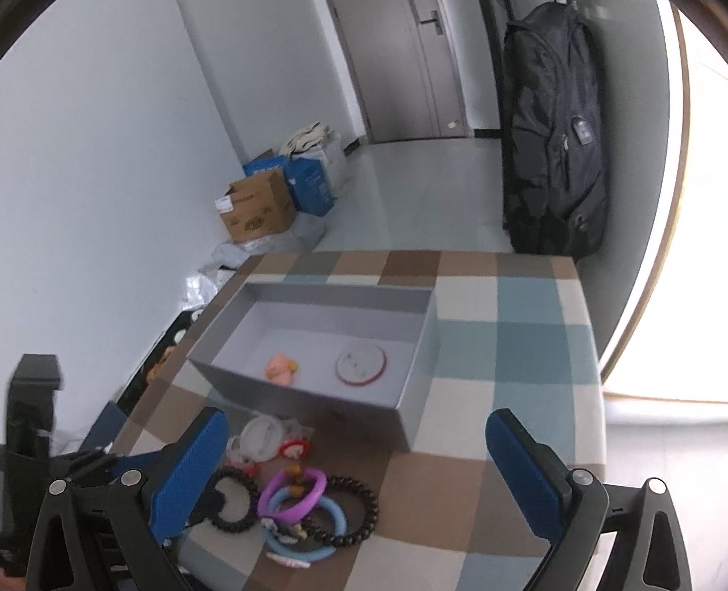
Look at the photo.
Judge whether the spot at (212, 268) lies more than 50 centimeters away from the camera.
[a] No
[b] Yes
b
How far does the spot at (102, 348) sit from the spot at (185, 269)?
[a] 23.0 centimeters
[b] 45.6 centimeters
b
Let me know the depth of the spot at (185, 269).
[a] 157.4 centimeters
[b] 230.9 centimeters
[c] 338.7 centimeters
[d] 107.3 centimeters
d
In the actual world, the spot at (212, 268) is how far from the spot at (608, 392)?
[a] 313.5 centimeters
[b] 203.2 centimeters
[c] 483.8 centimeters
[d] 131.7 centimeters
d
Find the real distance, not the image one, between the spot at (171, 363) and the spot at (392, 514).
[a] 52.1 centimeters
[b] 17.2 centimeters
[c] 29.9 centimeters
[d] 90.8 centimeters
c
